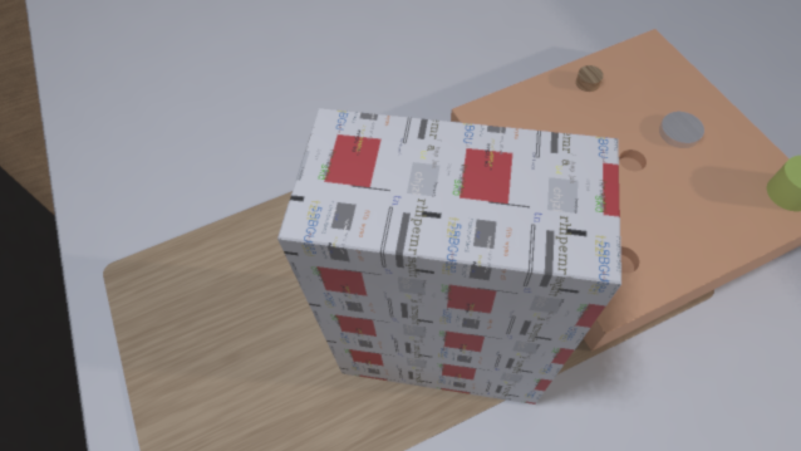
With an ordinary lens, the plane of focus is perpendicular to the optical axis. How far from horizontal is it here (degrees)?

30°.

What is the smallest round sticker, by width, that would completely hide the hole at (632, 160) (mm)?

21 millimeters.

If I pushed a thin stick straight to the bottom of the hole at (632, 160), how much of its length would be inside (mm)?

10 millimeters.

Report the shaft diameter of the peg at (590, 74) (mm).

20 millimeters.

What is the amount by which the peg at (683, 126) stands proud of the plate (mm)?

7 millimeters.

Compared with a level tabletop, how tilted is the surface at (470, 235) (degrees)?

0°.

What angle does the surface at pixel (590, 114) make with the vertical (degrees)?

90°.

